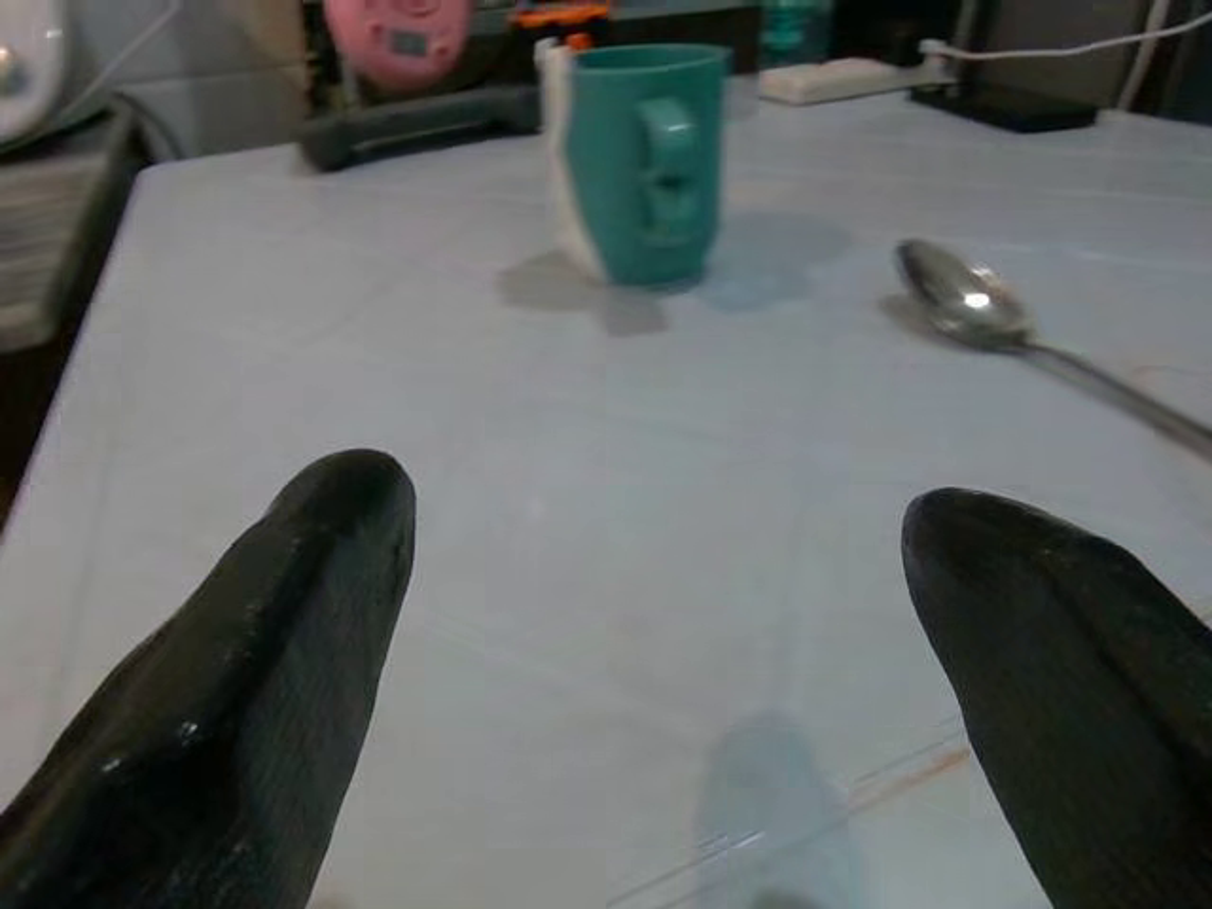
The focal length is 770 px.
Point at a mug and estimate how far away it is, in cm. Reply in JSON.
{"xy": [644, 163], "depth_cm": 29.6}
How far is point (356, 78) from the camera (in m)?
0.64
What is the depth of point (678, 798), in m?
0.15
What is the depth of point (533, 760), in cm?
15.6
